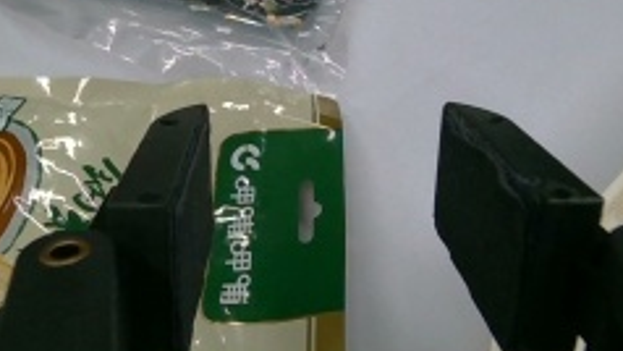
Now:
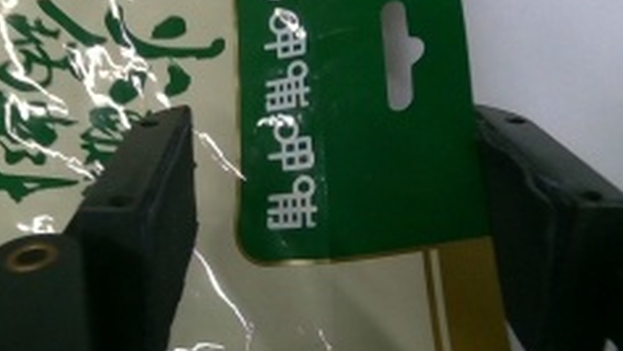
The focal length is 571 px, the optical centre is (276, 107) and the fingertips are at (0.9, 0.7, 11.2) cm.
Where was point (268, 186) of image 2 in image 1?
[223, 279]
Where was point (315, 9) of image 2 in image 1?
[262, 178]
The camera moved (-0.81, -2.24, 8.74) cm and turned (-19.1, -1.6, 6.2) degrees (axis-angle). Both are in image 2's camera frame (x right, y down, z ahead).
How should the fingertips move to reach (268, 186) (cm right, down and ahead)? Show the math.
Same point in image 1: (223, 279)
Lens distortion: small
With the camera's turn undone = (223, 279) rotated by (19.1, 1.6, -6.2) degrees = (249, 88)
Parallax in y = 88 - 186 = -98 px
Pixels from centre = 88 - 107 = -19 px
Depth = (focal length * move down - pixels from centre * move ahead) / parallax = (571 * (-2.24) - (-19) * 8.74) / (-98) = (-1279.04 - (-166.06)) / (-98) = -1112.98 / (-98) = 11.4 cm
Right of the camera = (x - centre x) * depth / focal length = (268 - 276) * 11.4 / 571 = -0.2 cm
Down from the camera = (y - centre y) * depth / focal length = (186 - 107) * 11.4 / 571 = 1.6 cm
Offset = (right, down, depth) - fingertips = (-0.2, 1.6, 11.4) - (0.9, 0.7, 11.2) = (-1.1, 0.9, 0.2) cm
Between the fingers? yes
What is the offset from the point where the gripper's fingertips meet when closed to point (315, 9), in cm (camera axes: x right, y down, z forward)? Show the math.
Same point in image 1: (262, 178)
Lens distortion: small
With the camera's turn undone = (262, 178) rotated by (19.1, 1.6, -6.2) degrees = (275, -14)
Parallax in x = 275 - 315 = -40 px
Pixels from centre = 275 - 276 = -1 px
Depth = (focal length * move right - pixels from centre * move ahead) / parallax = (571 * (-0.81) - (-1) * 8.74) / (-40) = (-462.51 - (-8.74)) / (-40) = -453.77 / (-40) = 11.3 cm
Right of the camera = (x - centre x) * depth / focal length = (315 - 276) * 11.3 / 571 = 0.8 cm
Down from the camera = (y - centre y) * depth / focal length = (9 - 107) * 11.3 / 571 = -1.9 cm
Offset = (right, down, depth) - fingertips = (0.8, -1.9, 11.3) - (0.9, 0.7, 11.2) = (-0.1, -2.6, 0.1) cm
Between the fingers? no
